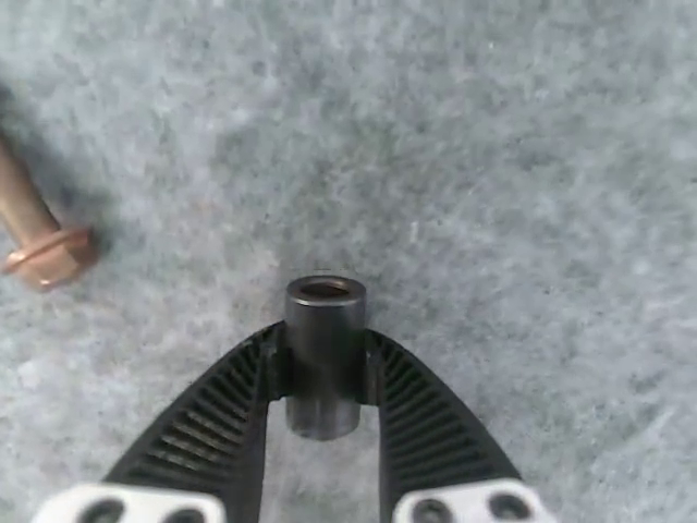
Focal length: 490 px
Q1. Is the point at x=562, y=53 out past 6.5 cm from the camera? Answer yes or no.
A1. yes

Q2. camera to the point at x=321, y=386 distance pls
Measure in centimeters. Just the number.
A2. 11.1

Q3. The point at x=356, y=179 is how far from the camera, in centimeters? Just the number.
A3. 11.6

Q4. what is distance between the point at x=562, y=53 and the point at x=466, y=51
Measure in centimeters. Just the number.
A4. 2.1

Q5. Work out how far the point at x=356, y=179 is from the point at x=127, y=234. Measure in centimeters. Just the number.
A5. 5.7

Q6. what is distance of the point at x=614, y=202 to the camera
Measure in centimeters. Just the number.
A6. 11.7

